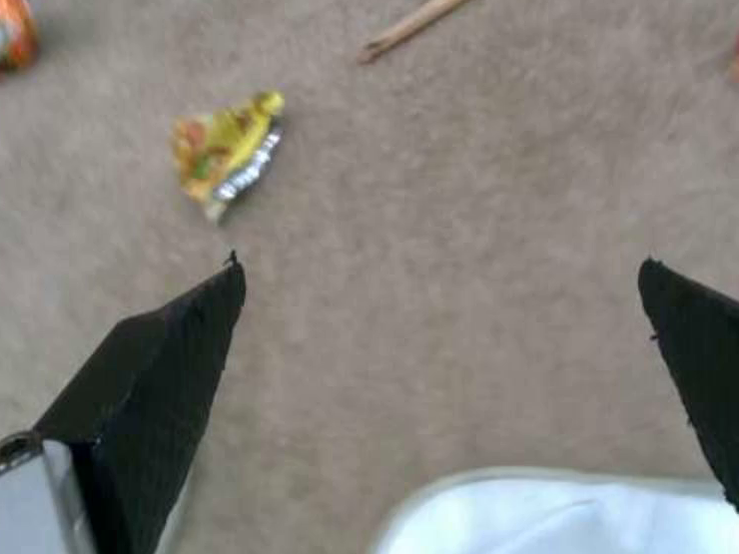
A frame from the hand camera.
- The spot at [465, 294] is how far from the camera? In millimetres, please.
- 352 mm.
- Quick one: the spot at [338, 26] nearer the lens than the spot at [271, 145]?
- No.
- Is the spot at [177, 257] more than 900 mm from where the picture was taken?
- No.
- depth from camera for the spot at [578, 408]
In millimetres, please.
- 303 mm, roughly.
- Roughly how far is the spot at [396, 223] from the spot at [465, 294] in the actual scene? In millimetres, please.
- Close to 75 mm.
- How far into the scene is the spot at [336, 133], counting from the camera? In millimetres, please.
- The depth is 443 mm.
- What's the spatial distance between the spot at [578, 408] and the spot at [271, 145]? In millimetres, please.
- That's roughly 300 mm.
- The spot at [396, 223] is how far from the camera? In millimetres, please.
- Approximately 391 mm.
